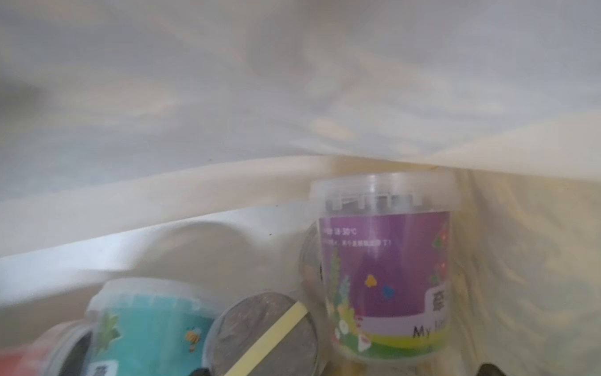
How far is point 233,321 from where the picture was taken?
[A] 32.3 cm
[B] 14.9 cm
[B] 14.9 cm

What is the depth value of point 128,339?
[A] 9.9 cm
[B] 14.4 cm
[B] 14.4 cm

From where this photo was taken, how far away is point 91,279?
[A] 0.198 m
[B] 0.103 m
[A] 0.198 m

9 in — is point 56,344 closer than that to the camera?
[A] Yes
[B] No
[A] Yes

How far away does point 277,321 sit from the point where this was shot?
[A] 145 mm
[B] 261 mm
[A] 145 mm

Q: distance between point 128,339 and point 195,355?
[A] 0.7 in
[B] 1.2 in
[B] 1.2 in

